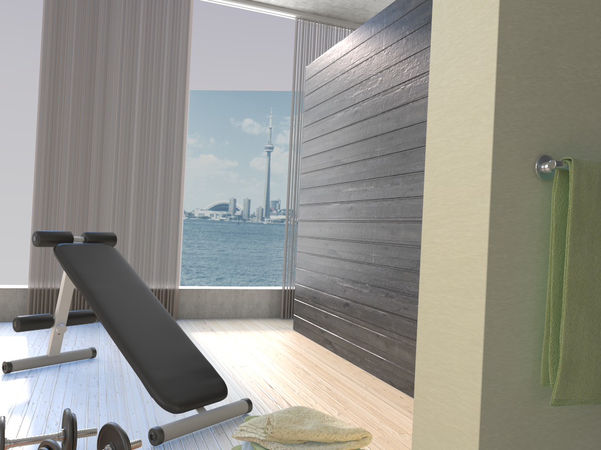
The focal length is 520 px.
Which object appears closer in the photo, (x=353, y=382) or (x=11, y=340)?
(x=353, y=382)

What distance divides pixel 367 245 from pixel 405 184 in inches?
20.2

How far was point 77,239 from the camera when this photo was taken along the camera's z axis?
8.96 ft

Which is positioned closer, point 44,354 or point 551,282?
point 551,282

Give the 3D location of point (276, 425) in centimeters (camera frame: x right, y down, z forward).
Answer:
(-7, 61, 159)

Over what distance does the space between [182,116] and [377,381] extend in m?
2.71

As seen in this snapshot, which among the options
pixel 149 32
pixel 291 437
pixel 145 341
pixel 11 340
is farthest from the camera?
pixel 149 32

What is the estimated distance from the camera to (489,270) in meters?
0.90

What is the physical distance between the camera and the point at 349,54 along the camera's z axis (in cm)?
348

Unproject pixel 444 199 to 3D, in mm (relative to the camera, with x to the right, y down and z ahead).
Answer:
(281, -50, 1015)

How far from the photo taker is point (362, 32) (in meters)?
3.32

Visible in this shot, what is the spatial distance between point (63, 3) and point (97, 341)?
102 inches

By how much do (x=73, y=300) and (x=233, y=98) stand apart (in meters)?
31.9

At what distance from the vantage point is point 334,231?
3558 mm

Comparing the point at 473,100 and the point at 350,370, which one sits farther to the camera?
the point at 350,370

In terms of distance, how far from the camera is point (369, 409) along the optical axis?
7.91 feet

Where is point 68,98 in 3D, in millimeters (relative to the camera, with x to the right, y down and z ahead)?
(-1800, -981, 4036)

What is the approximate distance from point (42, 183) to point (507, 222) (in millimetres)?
3857

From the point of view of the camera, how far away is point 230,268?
34449 mm

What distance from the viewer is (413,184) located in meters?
2.69

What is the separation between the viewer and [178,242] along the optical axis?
14.2ft

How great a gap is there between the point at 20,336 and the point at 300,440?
106 inches

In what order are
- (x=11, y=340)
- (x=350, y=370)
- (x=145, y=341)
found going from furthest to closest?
(x=11, y=340), (x=350, y=370), (x=145, y=341)
